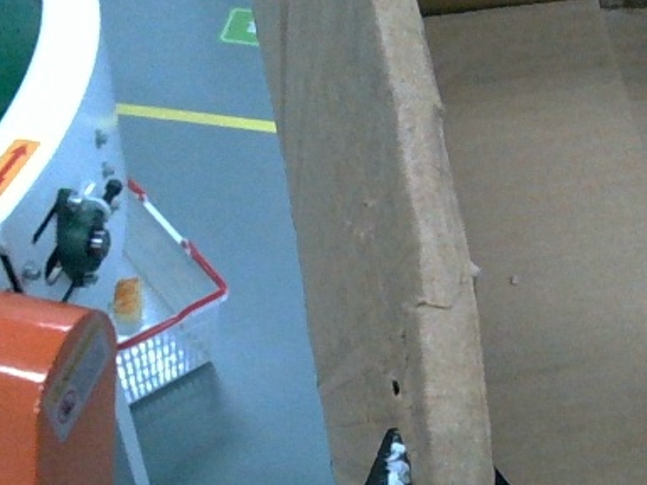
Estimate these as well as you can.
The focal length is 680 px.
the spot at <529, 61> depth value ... 31 centimetres
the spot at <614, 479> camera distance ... 25 centimetres
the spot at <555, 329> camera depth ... 27 centimetres
